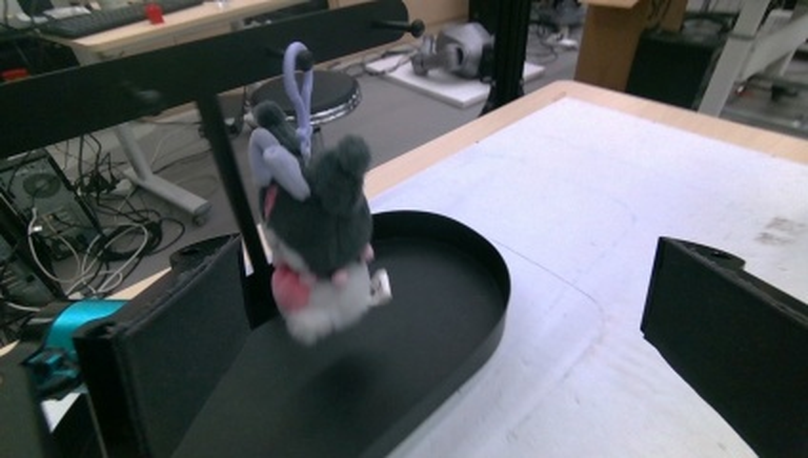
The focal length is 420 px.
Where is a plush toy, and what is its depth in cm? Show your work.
Location: (315, 212)
Edges: (265, 225), (369, 209)
Size in pixels = sqrt((369 - 265)^2 + (225 - 209)^2) = 105 px
Physical size ≈ 5.8 cm
Depth = focal length * physical size / size in pixels = 420 * 5.8 / 105 = 23.2 cm
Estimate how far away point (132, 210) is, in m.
1.532
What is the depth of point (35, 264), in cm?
114.9
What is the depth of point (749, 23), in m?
1.523
